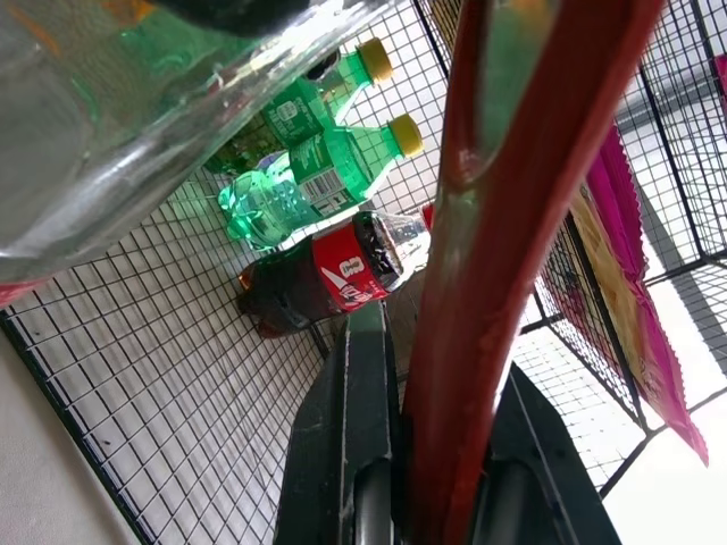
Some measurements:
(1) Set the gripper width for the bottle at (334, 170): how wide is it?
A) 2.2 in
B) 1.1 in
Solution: A
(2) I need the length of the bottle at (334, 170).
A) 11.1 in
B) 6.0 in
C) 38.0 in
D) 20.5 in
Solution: B
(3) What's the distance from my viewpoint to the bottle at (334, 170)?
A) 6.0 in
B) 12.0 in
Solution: B
